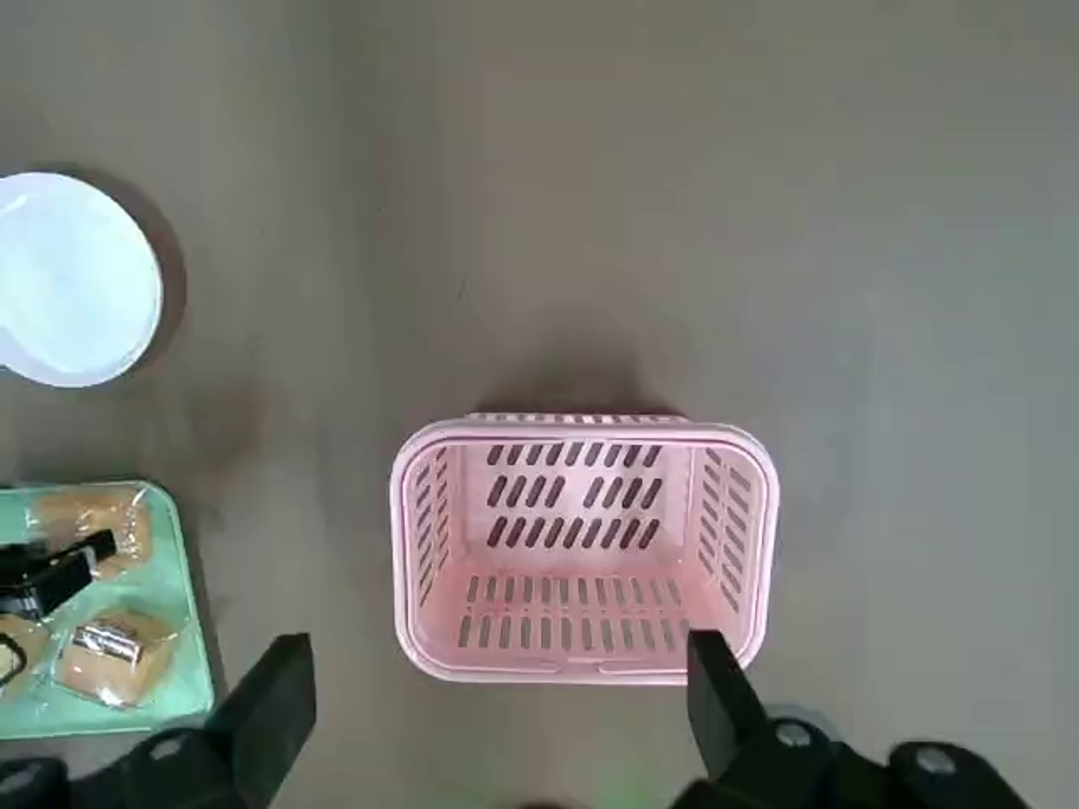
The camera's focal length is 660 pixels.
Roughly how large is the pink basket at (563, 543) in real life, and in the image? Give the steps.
Physical size ≈ 27.5 cm
Edge pixels: (393, 549), (771, 549)
Size in pixels = 771 - 393 = 378 px
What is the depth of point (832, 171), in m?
0.554
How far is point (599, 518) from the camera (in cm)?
62.5
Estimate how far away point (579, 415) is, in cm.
59.3
